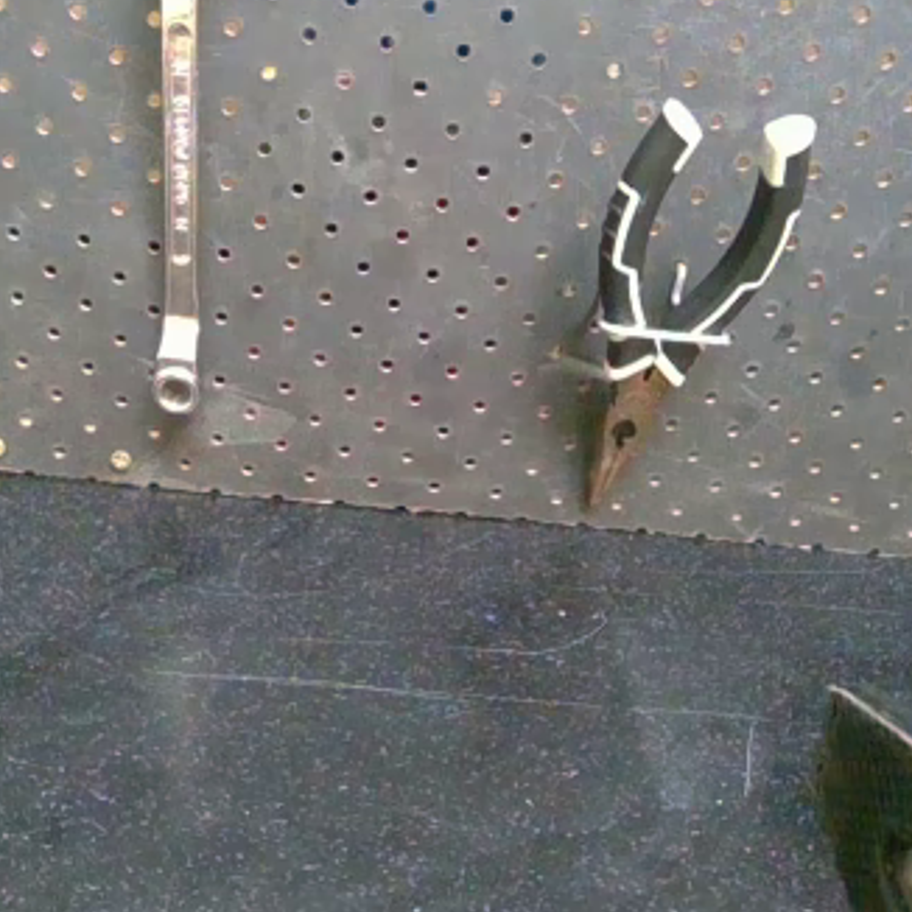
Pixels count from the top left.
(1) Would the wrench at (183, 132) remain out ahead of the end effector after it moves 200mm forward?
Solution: Yes
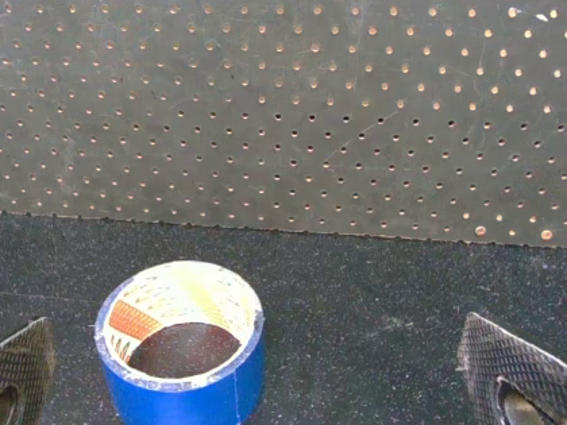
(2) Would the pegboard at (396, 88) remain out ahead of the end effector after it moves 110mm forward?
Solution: Yes
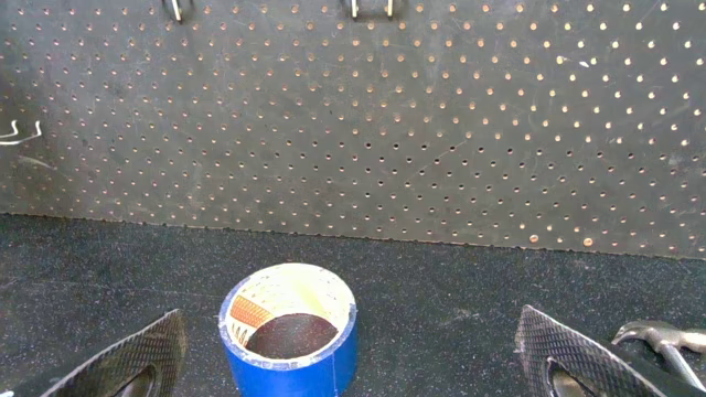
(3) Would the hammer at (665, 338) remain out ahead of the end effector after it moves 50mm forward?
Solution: Yes
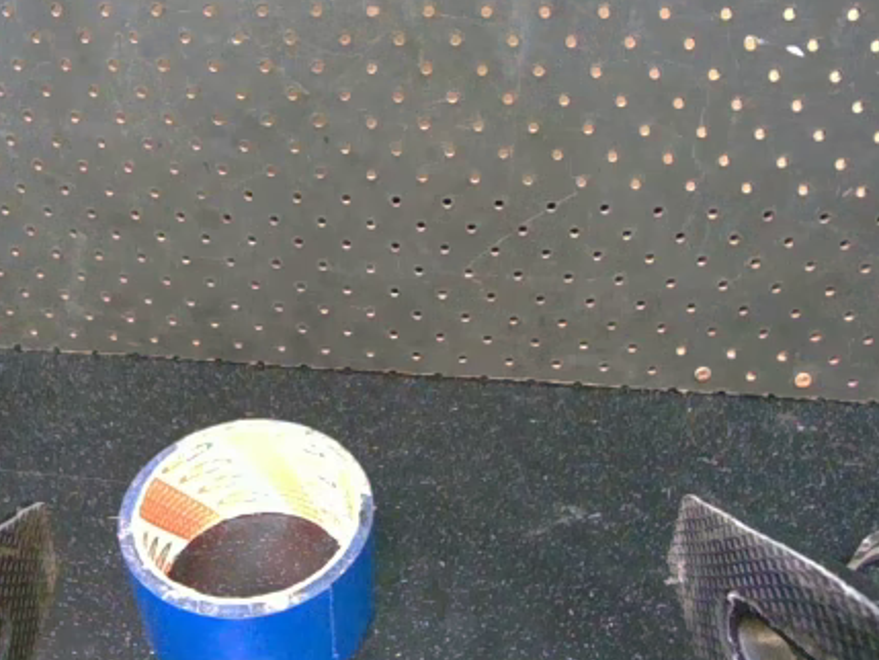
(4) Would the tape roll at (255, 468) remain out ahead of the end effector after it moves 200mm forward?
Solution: No
